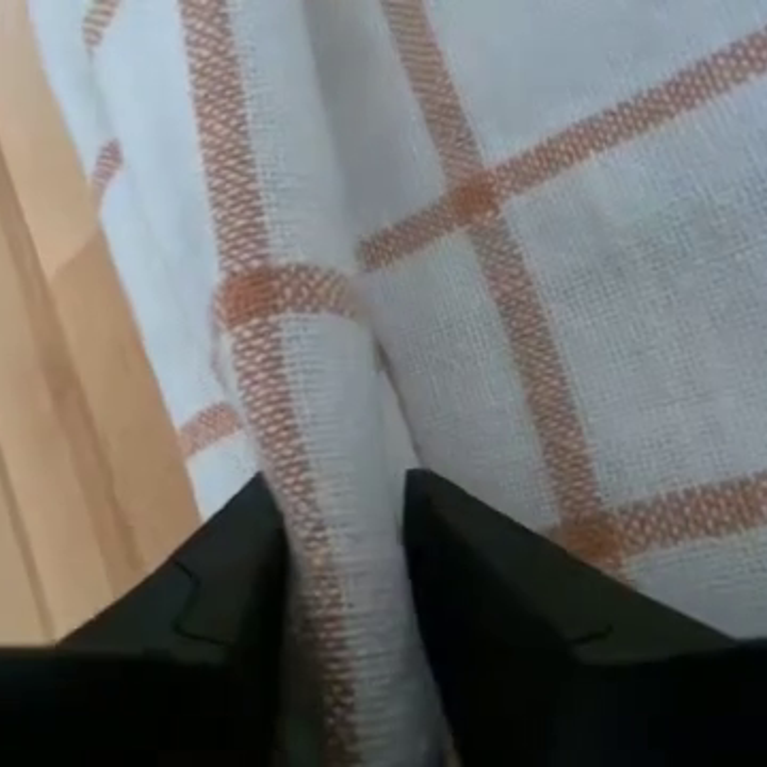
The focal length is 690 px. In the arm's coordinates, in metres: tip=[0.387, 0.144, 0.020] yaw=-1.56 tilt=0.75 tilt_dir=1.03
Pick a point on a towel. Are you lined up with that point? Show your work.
Towel: pixel (327, 405)
Going straight down, the gripper lands at: (420, 488)
Gap right in the image: about 0.006 m (measured in the arm's xy plane; from this camera angle, the point appears left of the landing spot)
Gap up in the image: about 0.016 m
Image right, in the arm's axes = (cos(yaw), sin(yaw)) = (cos(-1.56), sin(-1.56)) = (0.011, -1.000)
Image up, in the arm's axes = (-sin(yaw), cos(yaw)) = (1.000, 0.011)
Move = gap right * image right + gap up * image up = 0.006 * (0.011, -1.000) + 0.016 * (1.000, 0.011) = (0.016, -0.006) m
New position = tip + move = (0.387, 0.144) + (0.016, -0.006) = (0.403, 0.138) m
Distance to move = sqrt(0.016^2 + (-0.006)^2) = 0.017 m
Lined up (within 0.02 m)? 0.017 < 0.02, so yes
